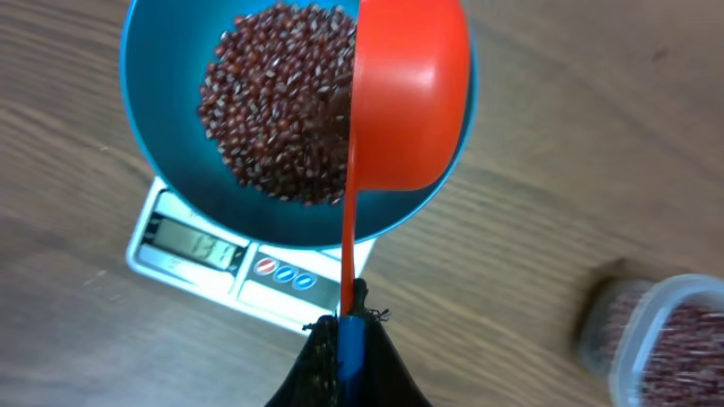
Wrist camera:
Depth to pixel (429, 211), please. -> Roughly 28.9 centimeters from the viewpoint.
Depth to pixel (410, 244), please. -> Roughly 28.8 centimeters from the viewpoint.
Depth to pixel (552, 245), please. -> Roughly 30.5 centimeters from the viewpoint.
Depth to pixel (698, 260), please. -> Roughly 32.6 centimeters from the viewpoint.
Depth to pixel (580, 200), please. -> Roughly 30.8 centimeters from the viewpoint.
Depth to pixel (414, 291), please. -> Roughly 29.0 centimeters from the viewpoint.
